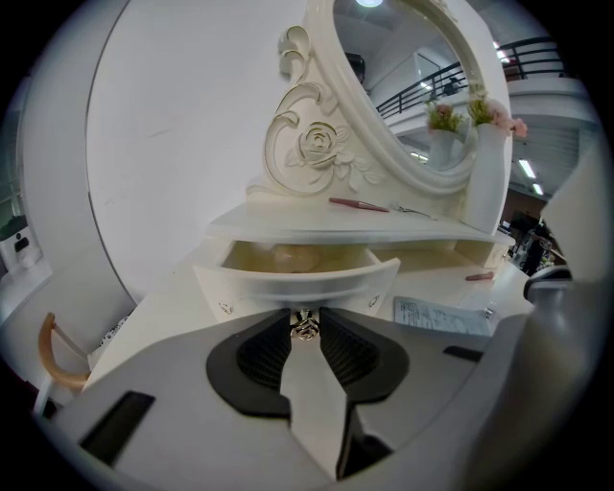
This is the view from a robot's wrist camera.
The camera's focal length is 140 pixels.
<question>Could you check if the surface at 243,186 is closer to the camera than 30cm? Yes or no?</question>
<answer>yes</answer>
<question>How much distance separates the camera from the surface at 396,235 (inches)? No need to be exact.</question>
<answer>5in</answer>
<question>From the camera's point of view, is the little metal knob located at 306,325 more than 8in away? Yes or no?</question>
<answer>no</answer>
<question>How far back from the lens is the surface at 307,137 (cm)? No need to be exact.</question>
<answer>19cm</answer>
